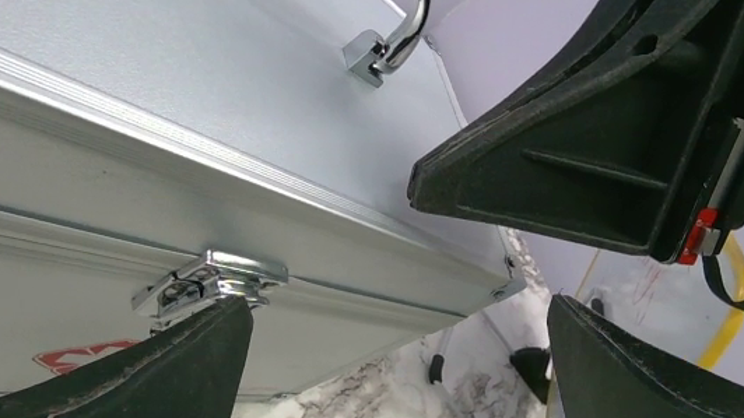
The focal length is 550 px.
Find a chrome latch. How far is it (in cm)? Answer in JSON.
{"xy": [220, 274], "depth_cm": 15.6}
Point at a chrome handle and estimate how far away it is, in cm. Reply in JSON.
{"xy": [372, 56], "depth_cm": 20.8}
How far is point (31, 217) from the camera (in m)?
0.125
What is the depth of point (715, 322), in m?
0.261
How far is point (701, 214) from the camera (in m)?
0.172
